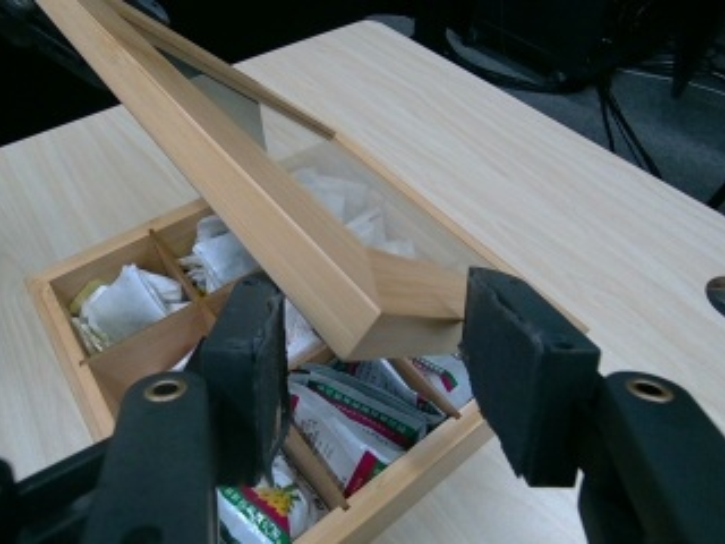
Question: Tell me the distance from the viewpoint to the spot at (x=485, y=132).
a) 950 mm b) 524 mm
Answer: b) 524 mm

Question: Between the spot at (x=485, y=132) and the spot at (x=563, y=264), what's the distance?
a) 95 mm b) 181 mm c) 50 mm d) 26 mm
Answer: b) 181 mm

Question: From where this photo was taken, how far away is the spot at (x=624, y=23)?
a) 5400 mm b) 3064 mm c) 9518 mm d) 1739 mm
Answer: d) 1739 mm

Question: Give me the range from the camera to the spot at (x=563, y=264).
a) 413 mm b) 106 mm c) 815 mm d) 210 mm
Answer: a) 413 mm

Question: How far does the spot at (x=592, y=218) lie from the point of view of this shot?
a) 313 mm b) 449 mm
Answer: b) 449 mm

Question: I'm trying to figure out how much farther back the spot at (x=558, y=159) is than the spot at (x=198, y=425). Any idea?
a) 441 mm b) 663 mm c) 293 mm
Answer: a) 441 mm

